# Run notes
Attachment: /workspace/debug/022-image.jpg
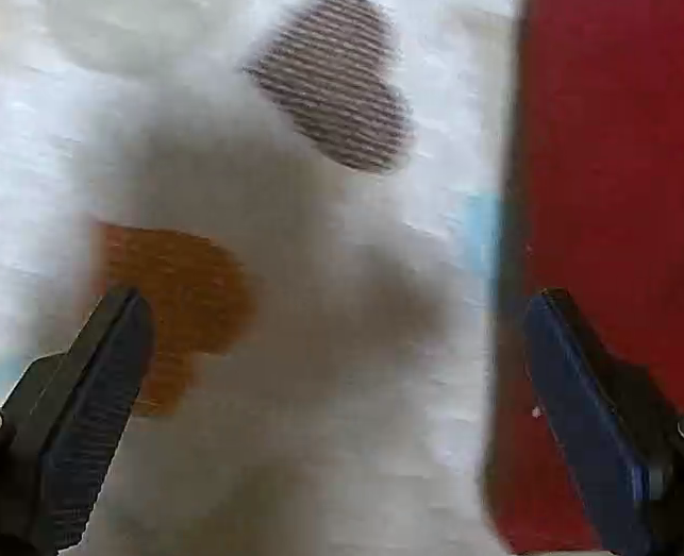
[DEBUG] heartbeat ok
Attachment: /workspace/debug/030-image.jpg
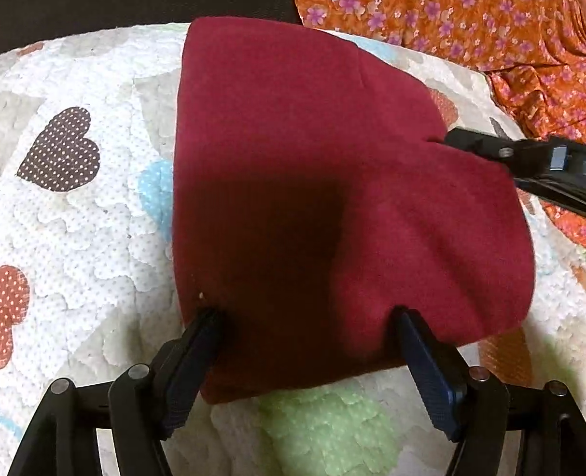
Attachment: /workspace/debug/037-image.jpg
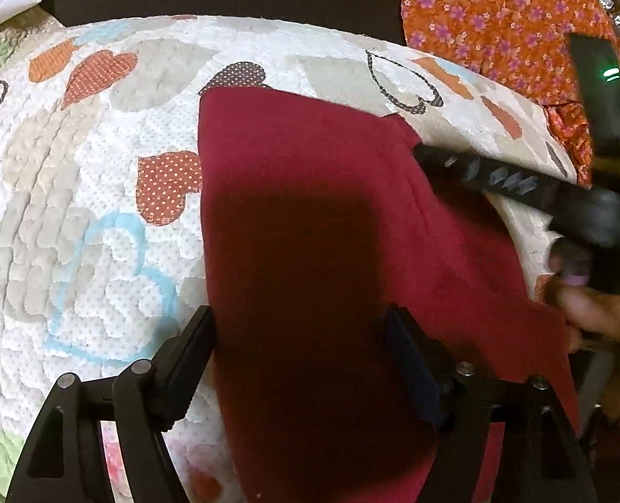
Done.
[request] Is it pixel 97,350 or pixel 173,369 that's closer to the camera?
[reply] Pixel 173,369
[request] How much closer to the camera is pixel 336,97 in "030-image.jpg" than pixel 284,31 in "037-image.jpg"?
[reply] 120 mm
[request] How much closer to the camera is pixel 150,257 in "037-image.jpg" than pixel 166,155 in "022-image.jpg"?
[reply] 64 mm
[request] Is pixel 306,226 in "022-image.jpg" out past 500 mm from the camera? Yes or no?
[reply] No
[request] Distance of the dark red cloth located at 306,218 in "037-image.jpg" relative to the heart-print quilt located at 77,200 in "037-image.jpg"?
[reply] ~164 mm
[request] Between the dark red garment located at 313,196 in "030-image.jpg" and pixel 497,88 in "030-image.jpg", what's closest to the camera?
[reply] The dark red garment located at 313,196 in "030-image.jpg"
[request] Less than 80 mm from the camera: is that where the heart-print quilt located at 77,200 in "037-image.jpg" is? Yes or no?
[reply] No
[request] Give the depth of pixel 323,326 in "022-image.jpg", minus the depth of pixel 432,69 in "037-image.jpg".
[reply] -121 mm
